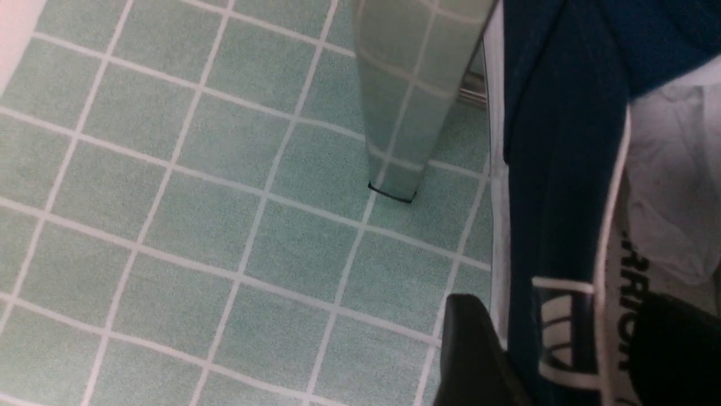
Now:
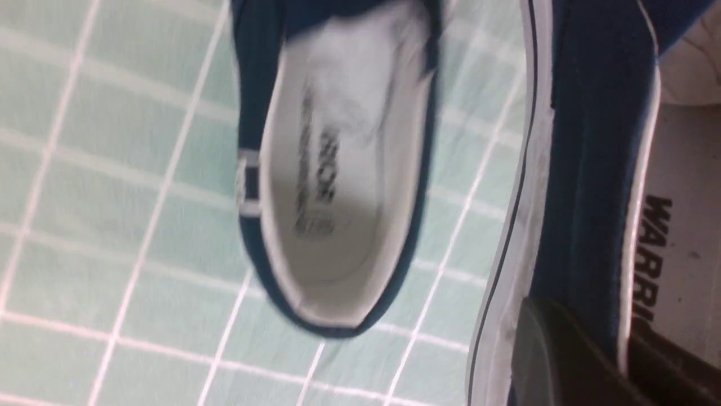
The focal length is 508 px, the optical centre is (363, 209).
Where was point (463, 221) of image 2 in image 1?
out of view
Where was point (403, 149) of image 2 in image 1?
out of view
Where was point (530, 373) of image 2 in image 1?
on the gripper
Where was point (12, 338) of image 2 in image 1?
out of view
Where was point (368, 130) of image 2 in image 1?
out of view
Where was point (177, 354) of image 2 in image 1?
out of view
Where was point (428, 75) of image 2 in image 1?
out of view
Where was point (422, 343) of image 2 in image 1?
out of view
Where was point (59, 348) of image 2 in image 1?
out of view
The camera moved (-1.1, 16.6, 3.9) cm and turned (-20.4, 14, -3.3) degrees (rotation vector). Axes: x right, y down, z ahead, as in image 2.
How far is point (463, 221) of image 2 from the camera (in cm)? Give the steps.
Match in image 1: out of view, so can't triangulate
Depth: about 26.7 cm
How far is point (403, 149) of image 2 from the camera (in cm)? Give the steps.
Match in image 1: out of view, so can't triangulate
Depth: about 19.9 cm
